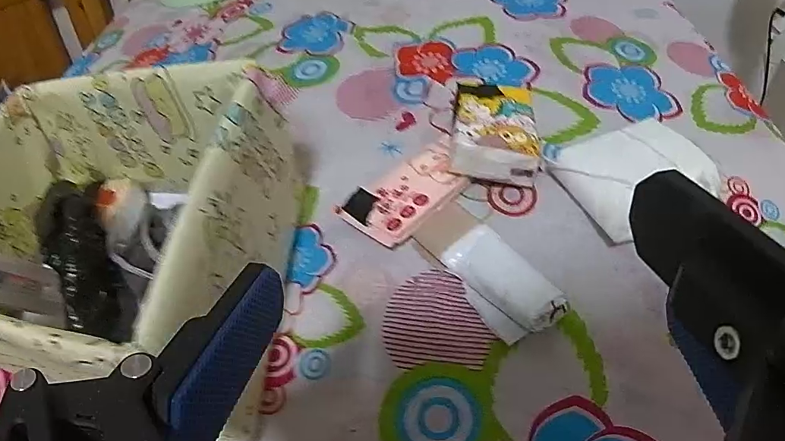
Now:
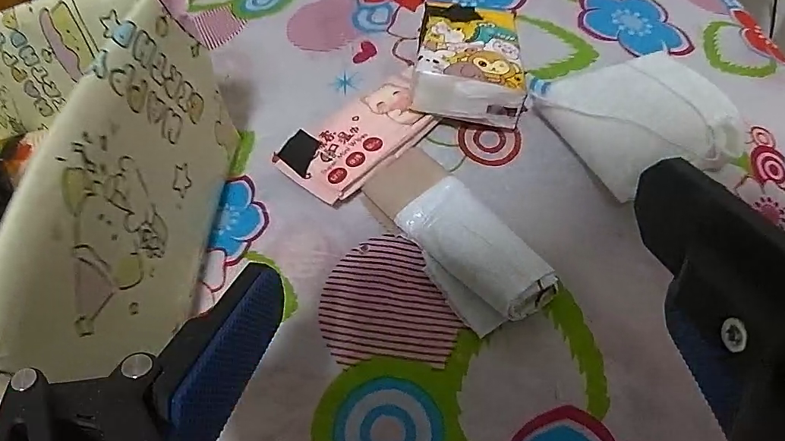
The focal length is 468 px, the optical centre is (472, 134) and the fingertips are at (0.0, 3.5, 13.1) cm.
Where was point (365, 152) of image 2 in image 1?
[415, 206]
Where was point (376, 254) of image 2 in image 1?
[426, 285]
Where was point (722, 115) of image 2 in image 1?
[701, 171]
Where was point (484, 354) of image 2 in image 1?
[511, 357]
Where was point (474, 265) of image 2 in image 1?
[503, 291]
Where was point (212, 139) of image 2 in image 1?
[290, 194]
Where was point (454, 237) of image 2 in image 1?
[487, 270]
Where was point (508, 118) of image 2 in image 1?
[526, 178]
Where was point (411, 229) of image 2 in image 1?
[453, 265]
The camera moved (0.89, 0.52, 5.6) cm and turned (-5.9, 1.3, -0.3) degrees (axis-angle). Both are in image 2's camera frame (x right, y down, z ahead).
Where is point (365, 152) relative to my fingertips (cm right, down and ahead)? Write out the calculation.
Same point in image 1: (415, 206)
Lens distortion: small
With the camera's turn undone = (415, 206) rotated by (5.9, -1.3, 0.3) degrees = (405, 157)
Disparity in x = 405 - 365 = 40 px
Pixels from centre = 405 - 472 = -67 px
Depth = (focal length * move right - pixels from centre * move ahead) / disparity = (468 * 0.89 - (-67) * 5.6) / 40 = (416.52 - (-375.2)) / 40 = 791.72 / 40 = 19.8 cm
Right of the camera = (x - centre x) * depth / focal length = (365 - 472) * 19.8 / 468 = -4.5 cm
Down from the camera = (y - centre y) * depth / focal length = (152 - 134) * 19.8 / 468 = 0.8 cm
Offset = (right, down, depth) - fingertips = (-4.5, 0.8, 19.8) - (0.0, 3.5, 13.1) = (-4.5, -2.7, 6.7) cm
Between the fingers? no
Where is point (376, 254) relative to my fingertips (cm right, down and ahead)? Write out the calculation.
Same point in image 1: (426, 285)
Lens distortion: small
With the camera's turn undone = (426, 285) rotated by (5.9, -1.3, 0.3) degrees = (416, 233)
Disparity in x = 416 - 376 = 40 px
Pixels from centre = 416 - 472 = -56 px
Depth = (focal length * move right - pixels from centre * move ahead) / disparity = (468 * 0.89 - (-56) * 5.6) / 40 = (416.52 - (-313.6)) / 40 = 730.12 / 40 = 18.3 cm
Right of the camera ~ -3.9 cm
Down from the camera ~ 4.9 cm
Offset = (right, down, depth) - fingertips = (-3.9, 4.9, 18.3) - (0.0, 3.5, 13.1) = (-3.9, 1.4, 5.2) cm
Between the fingers? no
